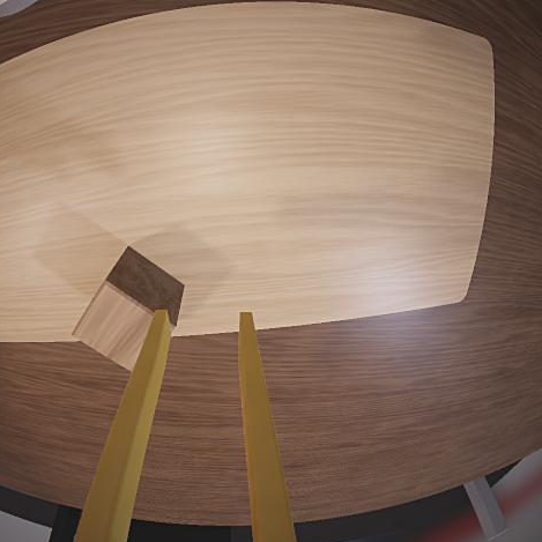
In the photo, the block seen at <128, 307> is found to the left of the gripper.
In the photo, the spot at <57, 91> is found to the left of the gripper.
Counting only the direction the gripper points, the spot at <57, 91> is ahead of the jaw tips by 9 cm.
